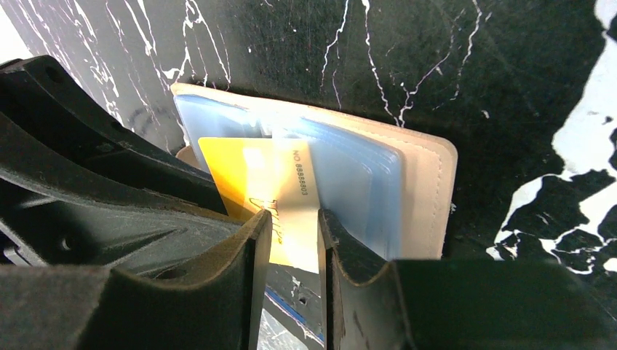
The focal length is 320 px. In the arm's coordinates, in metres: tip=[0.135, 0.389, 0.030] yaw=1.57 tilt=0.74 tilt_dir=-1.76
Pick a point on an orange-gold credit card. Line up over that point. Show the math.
Orange-gold credit card: pixel (260, 167)
Spot straight below the gripper: (298, 210)
Offset right in the image ≈ -0.018 m
Offset up in the image ≈ 0.020 m
Image right, in the arm's axes = (cos(yaw), sin(yaw)) = (cos(1.57), sin(1.57)) = (0.001, 1.000)
Image up, in the arm's axes = (-sin(yaw), cos(yaw)) = (-1.000, 0.001)
Move = offset right × image right + offset up × image up = -0.018 × (0.001, 1.000) + 0.020 × (-1.000, 0.001) = (-0.020, -0.018) m
New position = tip + move = (0.135, 0.389) + (-0.020, -0.018) = (0.115, 0.371) m
Length of the move = √((-0.020)² + (-0.018)²) = 0.027 m
Lined up before the move (within 0.02 m)? 0.027 ≥ 0.02, so no
